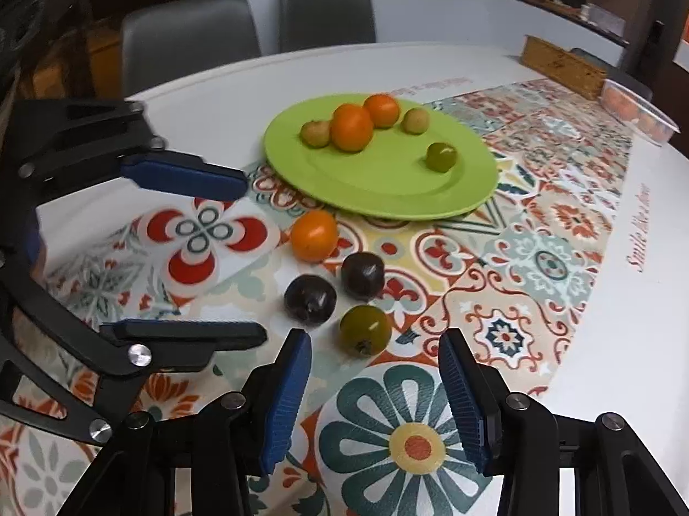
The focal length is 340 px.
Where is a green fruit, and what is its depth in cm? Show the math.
Location: (365, 329)
Opposite edges: (339, 323), (390, 335)
Apparent size = √((390 - 339)² + (335 - 323)²) = 52 px
Actual size ≈ 2.7 cm
Depth = focal length · actual size / apparent size = 340 · 2.7 / 52 = 17.7 cm
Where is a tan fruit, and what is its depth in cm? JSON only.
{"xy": [316, 130], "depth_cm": 29.3}
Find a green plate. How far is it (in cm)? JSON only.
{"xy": [386, 180], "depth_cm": 28.7}
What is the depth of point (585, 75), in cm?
72.9
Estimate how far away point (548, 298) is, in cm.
22.8
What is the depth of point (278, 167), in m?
0.252
